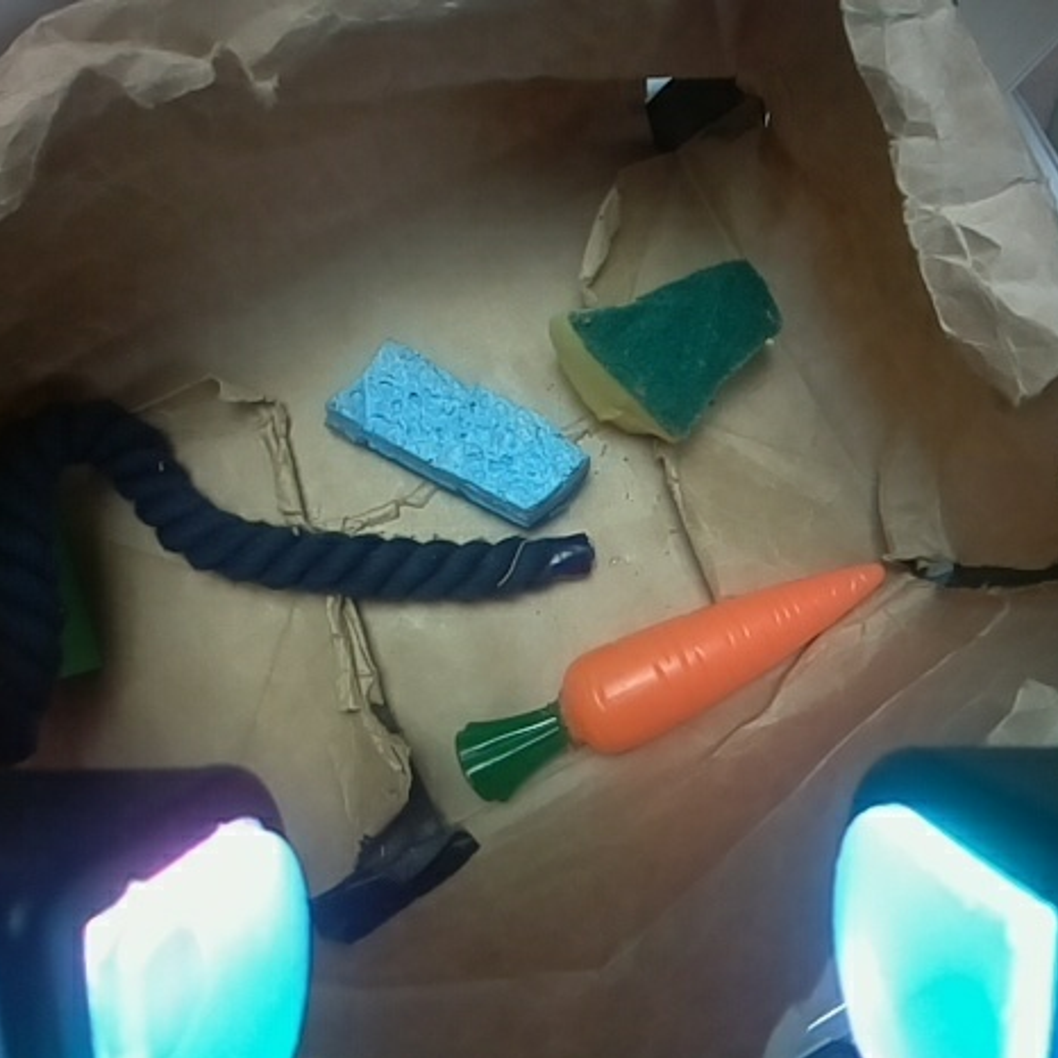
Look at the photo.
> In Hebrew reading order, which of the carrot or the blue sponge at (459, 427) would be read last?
the blue sponge
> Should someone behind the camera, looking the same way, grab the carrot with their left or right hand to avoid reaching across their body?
right
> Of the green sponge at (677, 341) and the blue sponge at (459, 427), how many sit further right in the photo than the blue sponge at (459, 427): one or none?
one
